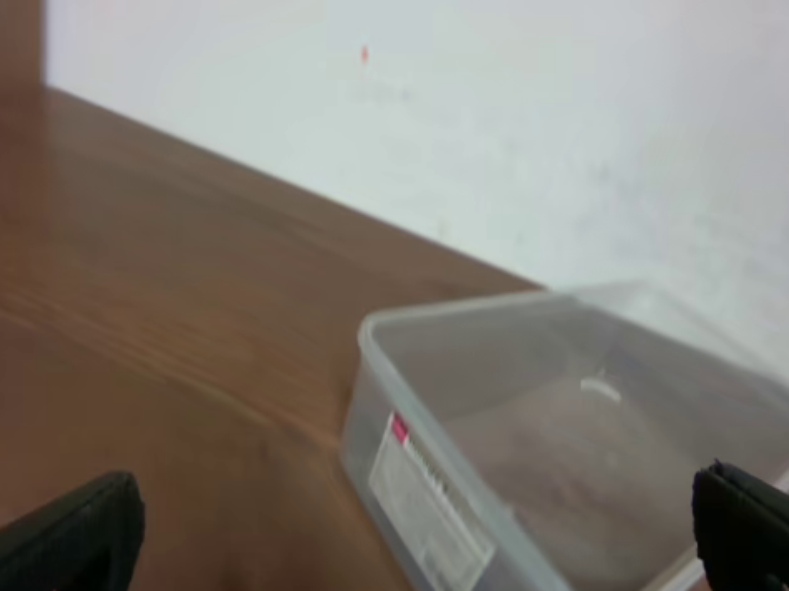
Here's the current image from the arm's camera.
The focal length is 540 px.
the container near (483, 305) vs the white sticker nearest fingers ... white sticker
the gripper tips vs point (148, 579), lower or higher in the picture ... higher
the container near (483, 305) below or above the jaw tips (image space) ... above
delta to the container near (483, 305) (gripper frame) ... 29 mm to the right, 80 mm down, 233 mm forward
